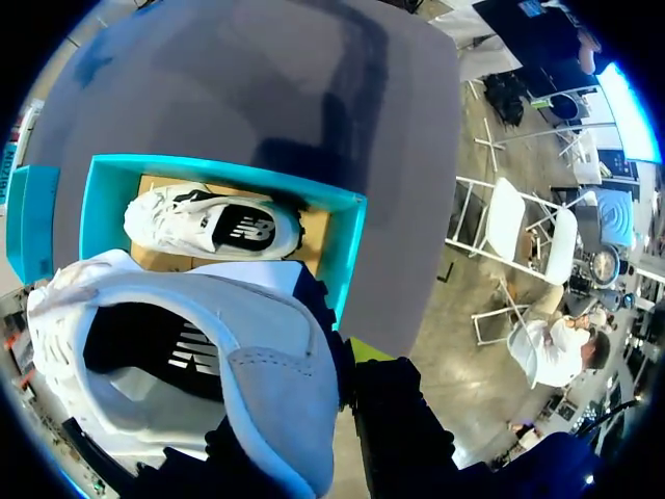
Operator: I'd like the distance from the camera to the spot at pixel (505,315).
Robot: Approximately 5.2 ft.
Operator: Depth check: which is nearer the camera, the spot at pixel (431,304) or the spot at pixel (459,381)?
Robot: The spot at pixel (431,304).
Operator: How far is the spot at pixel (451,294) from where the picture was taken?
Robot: 4.5 ft, roughly.
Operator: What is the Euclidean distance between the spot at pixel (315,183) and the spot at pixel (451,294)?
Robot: That's roughly 5.0 ft.
